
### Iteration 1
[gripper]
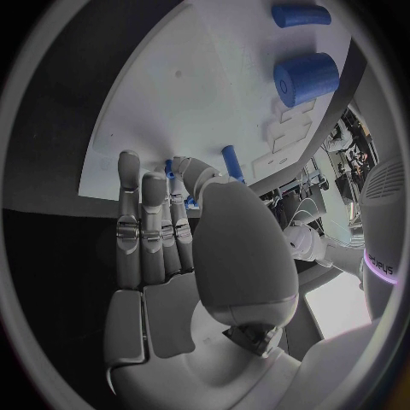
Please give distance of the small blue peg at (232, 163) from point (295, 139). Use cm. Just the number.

12.3

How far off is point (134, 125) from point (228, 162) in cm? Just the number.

10.1


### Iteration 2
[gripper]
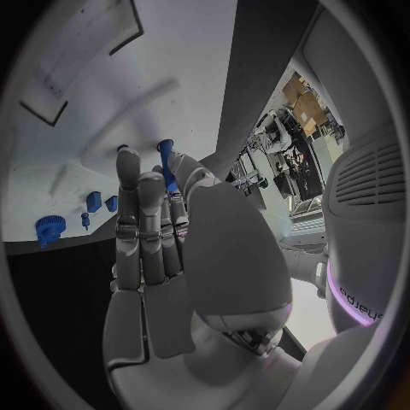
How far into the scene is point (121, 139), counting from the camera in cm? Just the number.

8.5


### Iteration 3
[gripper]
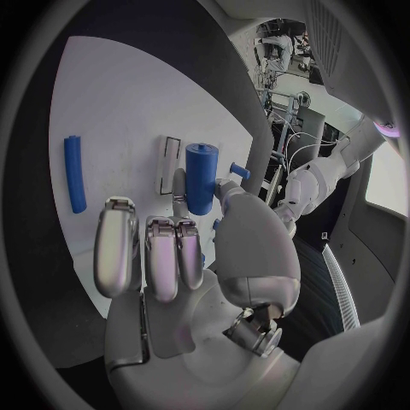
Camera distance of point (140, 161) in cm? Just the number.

11.0

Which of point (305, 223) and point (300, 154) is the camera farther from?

point (305, 223)


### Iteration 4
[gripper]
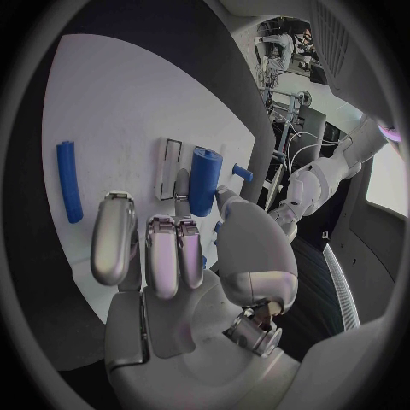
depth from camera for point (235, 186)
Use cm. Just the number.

28.1

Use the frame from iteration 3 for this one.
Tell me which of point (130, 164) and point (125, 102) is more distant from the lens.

point (130, 164)

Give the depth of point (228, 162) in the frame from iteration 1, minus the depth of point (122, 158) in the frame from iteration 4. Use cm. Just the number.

4.0


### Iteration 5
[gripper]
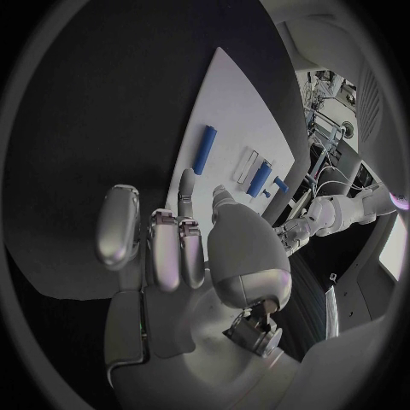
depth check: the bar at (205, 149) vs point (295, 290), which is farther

point (295, 290)

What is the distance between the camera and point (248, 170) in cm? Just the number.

19.6

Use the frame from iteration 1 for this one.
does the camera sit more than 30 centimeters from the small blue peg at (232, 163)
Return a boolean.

False

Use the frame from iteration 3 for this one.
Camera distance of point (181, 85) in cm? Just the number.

10.8

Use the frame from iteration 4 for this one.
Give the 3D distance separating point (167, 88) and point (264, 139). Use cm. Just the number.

40.1

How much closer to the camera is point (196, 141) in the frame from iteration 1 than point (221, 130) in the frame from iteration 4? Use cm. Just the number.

6.0

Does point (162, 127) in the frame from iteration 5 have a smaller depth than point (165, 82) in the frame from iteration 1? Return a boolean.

False

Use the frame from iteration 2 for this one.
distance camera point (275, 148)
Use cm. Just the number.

208.2

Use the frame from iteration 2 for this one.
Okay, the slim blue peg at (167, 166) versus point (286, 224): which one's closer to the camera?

slim blue peg at (167, 166)

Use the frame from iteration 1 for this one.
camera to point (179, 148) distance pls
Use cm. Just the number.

11.2

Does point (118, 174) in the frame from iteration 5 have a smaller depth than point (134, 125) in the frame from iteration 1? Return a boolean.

False

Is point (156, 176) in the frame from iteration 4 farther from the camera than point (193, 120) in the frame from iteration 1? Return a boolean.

True

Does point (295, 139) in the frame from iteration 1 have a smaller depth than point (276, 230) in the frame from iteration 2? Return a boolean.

True

